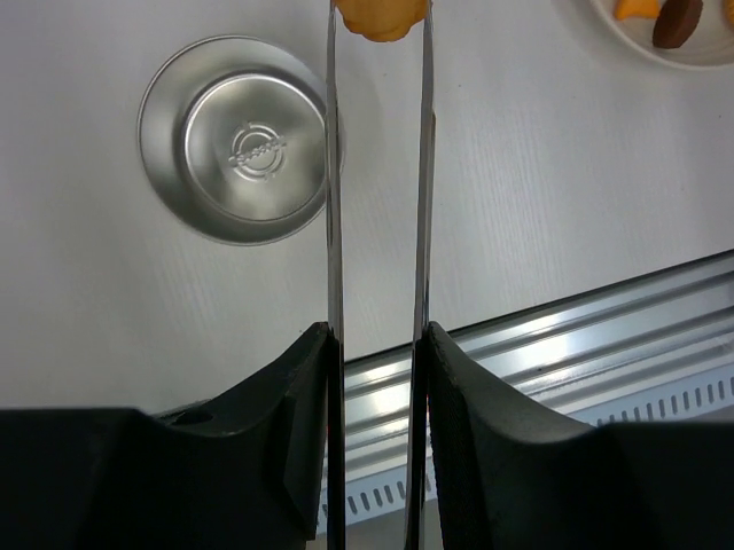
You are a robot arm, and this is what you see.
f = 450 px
Prompt: distance from camera to pixel (443,425) in centimetres?
Response: 10.4

Prompt: Let me check the distance from pixel (641,248) to pixel (284,78). [centimetres]
Response: 29.7

Prompt: Less than 75 cm from the camera: is that where pixel (526,49) is? Reply YES or NO.
Response: YES.

Prompt: What's the camera's distance to pixel (518,49) in centimetres?
Response: 31.2

Prompt: What is the distance between the camera and pixel (284,78) in centimetres?
Response: 30.1

Prompt: Pixel (641,248) — depth in centimetres?
Response: 35.0

